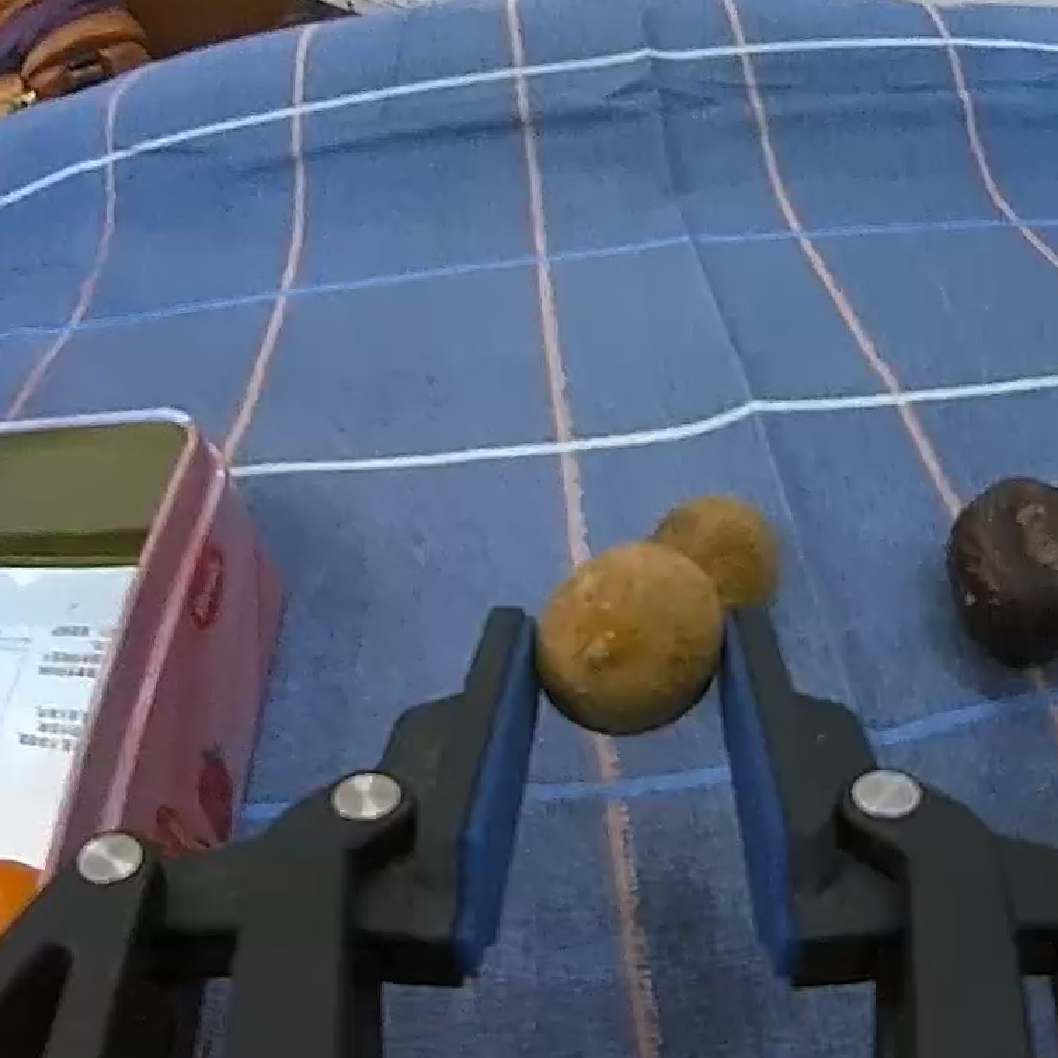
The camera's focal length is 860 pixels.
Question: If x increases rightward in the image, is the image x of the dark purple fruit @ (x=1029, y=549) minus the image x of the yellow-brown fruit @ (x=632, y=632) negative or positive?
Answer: Positive

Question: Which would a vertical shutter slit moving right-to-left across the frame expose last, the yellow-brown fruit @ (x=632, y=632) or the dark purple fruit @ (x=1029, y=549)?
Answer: The yellow-brown fruit

